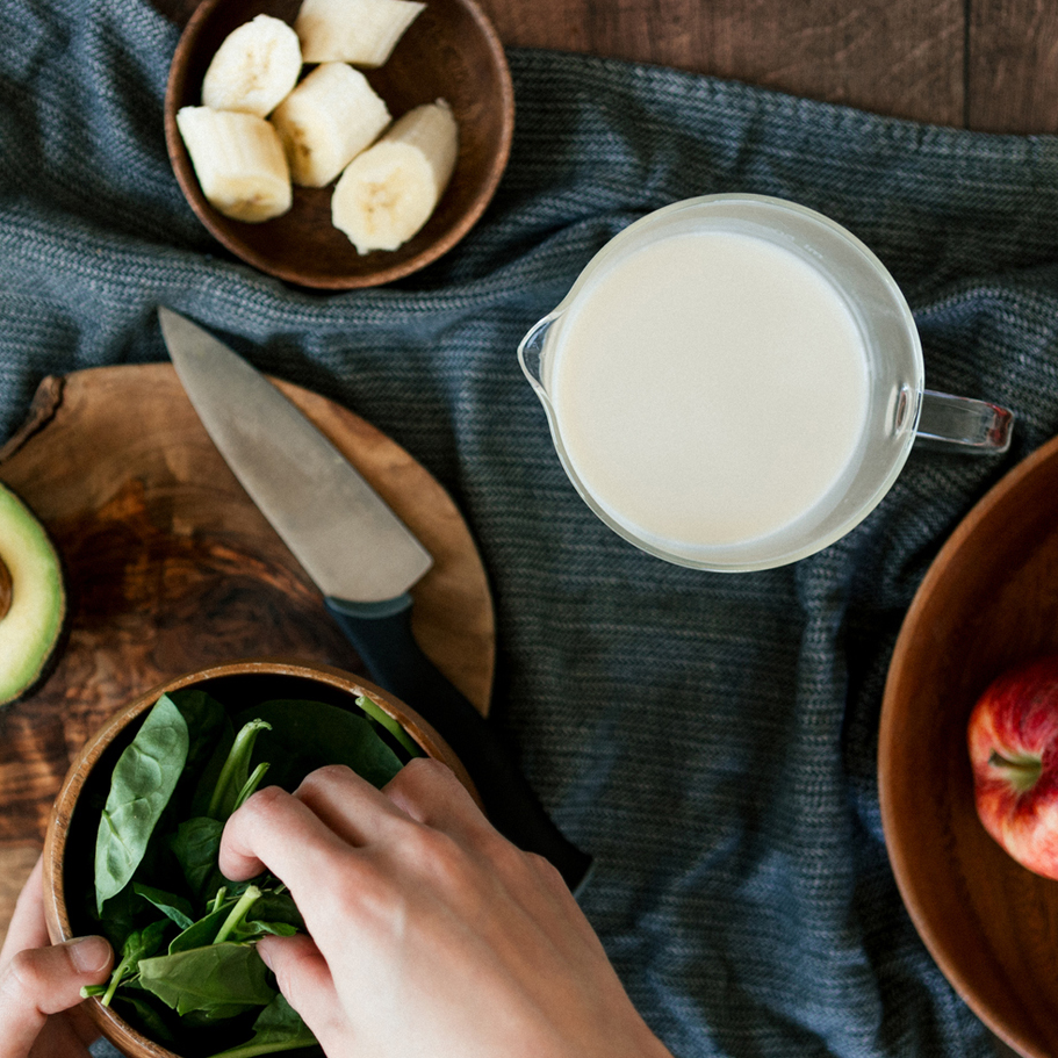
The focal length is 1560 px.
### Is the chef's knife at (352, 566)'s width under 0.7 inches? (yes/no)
no

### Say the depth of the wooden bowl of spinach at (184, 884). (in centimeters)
45.5 centimeters

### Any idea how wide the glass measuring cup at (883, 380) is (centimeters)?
12.0 centimeters

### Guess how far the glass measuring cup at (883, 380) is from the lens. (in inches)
20.4 inches

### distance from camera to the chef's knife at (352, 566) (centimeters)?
53.6 centimeters

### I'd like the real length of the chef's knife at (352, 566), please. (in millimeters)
245 millimeters

